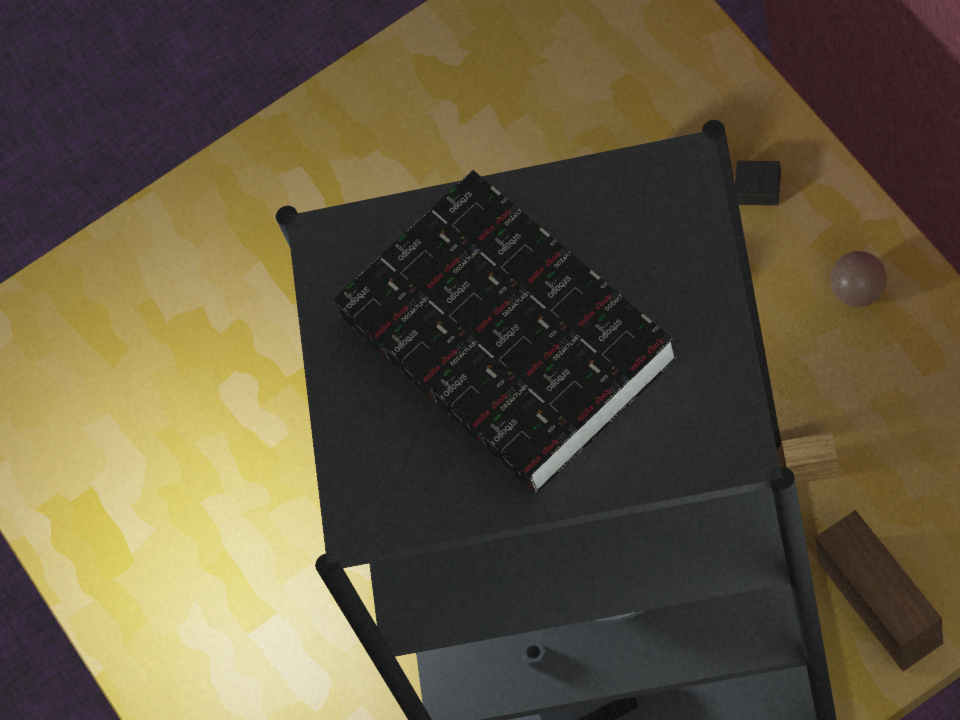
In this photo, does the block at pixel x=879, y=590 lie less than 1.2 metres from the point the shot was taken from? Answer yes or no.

no

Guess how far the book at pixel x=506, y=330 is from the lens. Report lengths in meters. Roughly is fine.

2.1

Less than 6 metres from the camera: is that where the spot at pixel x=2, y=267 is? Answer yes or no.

yes

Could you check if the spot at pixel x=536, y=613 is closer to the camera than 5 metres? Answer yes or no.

yes

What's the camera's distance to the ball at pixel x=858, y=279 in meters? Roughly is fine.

2.8

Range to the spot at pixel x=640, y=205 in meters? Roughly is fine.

2.2

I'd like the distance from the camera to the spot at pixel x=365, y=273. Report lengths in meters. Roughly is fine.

2.2

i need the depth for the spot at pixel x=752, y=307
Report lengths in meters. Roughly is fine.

2.5

